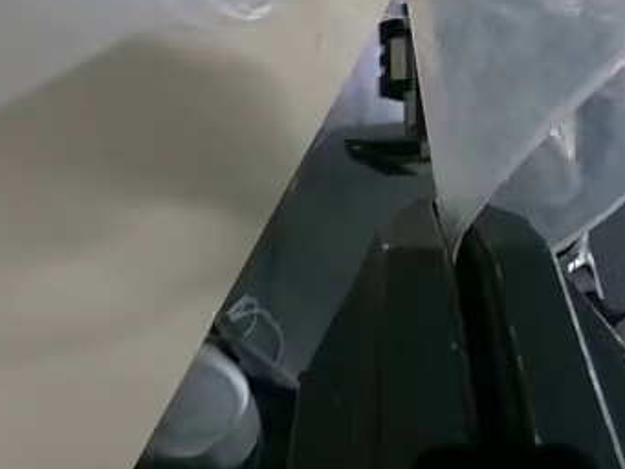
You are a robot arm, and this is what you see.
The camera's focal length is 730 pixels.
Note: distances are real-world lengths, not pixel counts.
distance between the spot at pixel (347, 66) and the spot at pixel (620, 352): 35 cm
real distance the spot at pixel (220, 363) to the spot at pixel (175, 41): 36 cm
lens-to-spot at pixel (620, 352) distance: 7 cm
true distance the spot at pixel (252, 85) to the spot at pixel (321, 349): 27 cm
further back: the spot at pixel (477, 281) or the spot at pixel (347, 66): the spot at pixel (347, 66)
